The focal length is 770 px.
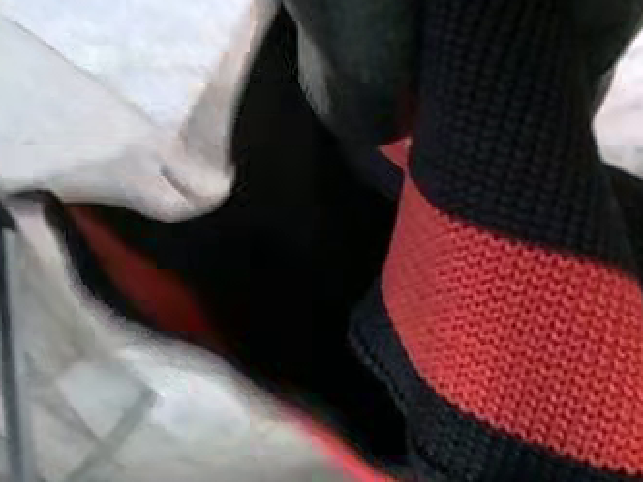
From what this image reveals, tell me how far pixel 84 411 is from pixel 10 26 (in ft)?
2.205

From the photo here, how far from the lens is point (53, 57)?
84.4 centimetres

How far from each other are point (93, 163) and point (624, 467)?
0.932 m

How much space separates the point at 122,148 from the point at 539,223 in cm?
90.6

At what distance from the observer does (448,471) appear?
6.2cm

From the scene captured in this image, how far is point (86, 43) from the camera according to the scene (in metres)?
0.833

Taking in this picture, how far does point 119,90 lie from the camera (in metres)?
0.871

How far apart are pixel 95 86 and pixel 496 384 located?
34.13 inches

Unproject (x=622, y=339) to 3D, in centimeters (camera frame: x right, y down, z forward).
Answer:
(2.4, 0.8, 5.8)

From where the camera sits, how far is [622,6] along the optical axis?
60 mm

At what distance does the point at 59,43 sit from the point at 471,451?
0.854 metres

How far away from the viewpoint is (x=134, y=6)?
0.803m

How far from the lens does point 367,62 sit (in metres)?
0.063

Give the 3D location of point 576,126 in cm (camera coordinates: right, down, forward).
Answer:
(1.9, -0.9, 5.6)

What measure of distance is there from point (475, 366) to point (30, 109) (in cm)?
90.5

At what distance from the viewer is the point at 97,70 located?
0.854 metres

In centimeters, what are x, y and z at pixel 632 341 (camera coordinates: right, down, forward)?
(2.5, 0.8, 5.8)

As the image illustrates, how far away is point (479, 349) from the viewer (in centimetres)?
6.0
